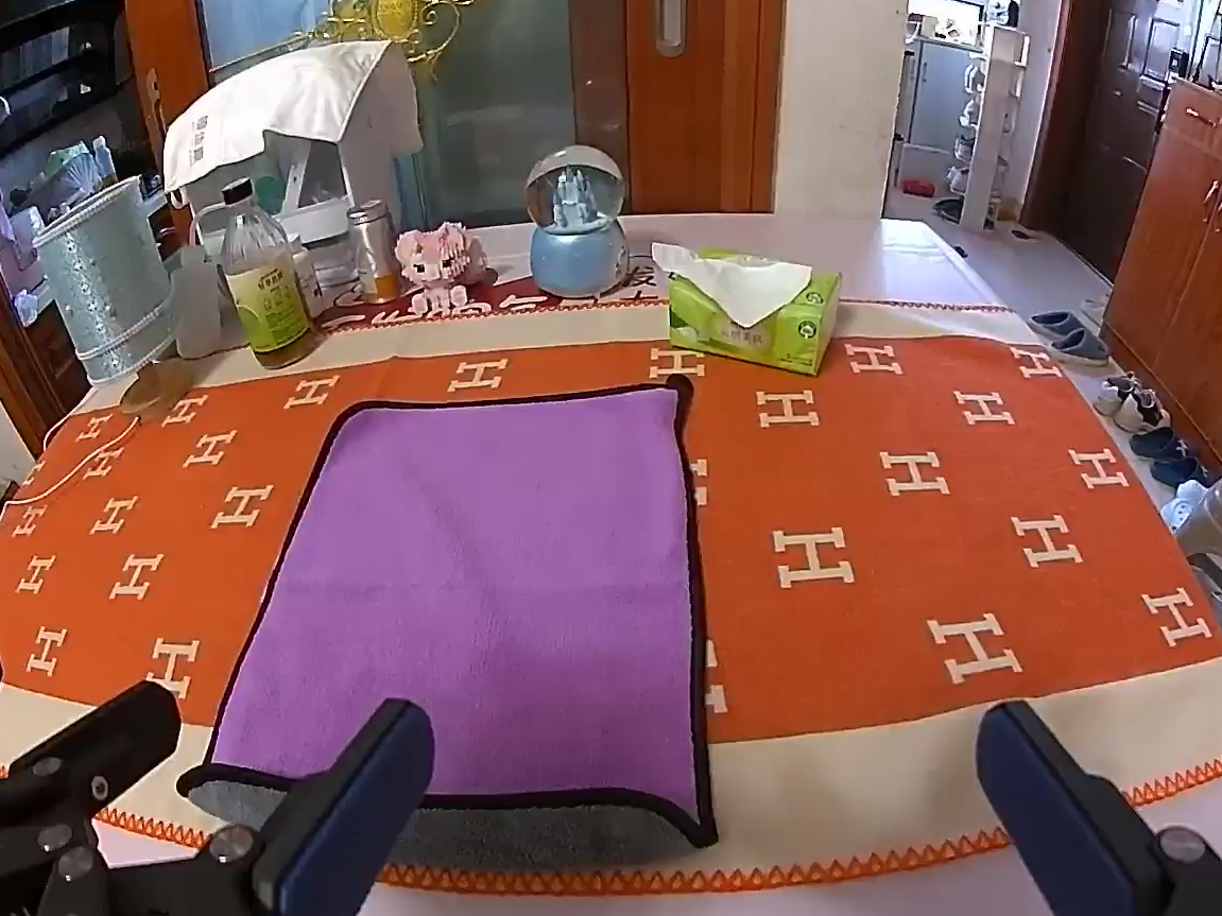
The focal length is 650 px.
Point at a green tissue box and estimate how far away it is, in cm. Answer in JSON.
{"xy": [793, 338], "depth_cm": 51.0}
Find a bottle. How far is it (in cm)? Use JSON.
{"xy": [274, 318], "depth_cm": 51.6}
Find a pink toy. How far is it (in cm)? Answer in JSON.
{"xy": [445, 261], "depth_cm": 59.9}
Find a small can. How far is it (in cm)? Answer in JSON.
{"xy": [368, 223], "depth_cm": 57.9}
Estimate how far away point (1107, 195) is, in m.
2.336
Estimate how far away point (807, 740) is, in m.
0.319
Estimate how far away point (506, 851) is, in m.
0.261
